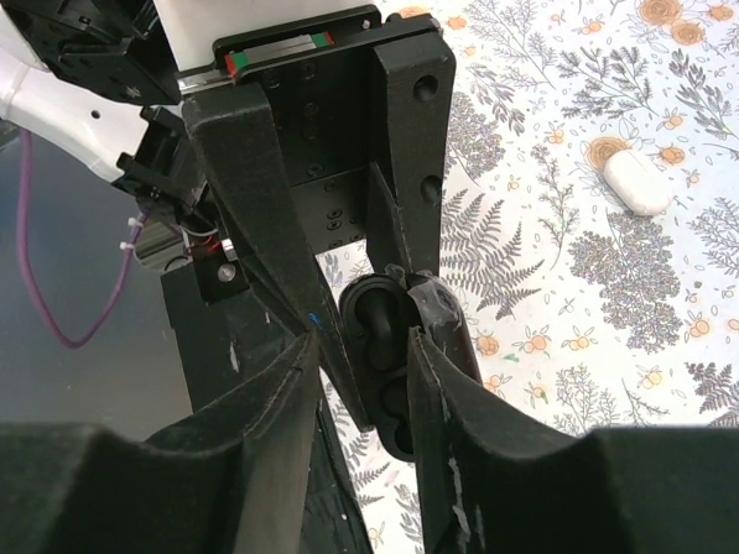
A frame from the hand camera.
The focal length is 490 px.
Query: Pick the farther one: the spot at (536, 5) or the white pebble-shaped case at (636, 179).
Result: The spot at (536, 5)
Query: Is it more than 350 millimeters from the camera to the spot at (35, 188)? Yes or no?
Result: Yes
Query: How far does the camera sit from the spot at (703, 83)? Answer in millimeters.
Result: About 471 millimeters
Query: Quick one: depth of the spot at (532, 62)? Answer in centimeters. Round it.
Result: About 52 centimeters
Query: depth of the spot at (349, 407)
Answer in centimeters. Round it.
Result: About 17 centimeters
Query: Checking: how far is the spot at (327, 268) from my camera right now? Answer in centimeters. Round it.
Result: About 49 centimeters
